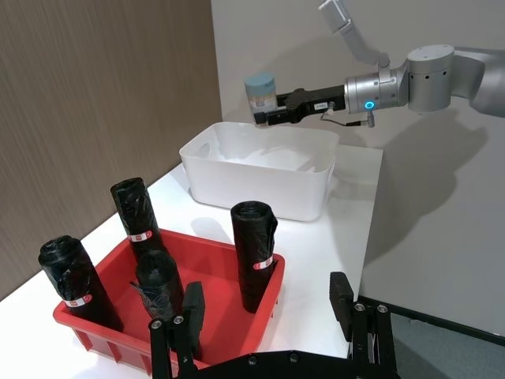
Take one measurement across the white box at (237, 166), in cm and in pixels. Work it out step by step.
Physical span ≈ 28.2 cm
Endpoints: (181, 159), (331, 178)
Span in the image = sqrt((331 - 181)^2 + (178 - 159)^2) = 151 px
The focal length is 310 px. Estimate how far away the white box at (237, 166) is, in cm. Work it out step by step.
Depth = focal length * physical span / span in the image = 310 * 28.2 / 151 = 57.9 cm
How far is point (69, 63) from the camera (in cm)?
49.9
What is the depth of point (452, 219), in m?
0.910
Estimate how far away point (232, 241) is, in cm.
55.8
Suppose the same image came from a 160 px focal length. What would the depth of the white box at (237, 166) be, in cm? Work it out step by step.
Depth = focal length * physical span / span in the image = 160 * 28.2 / 151 = 29.9 cm
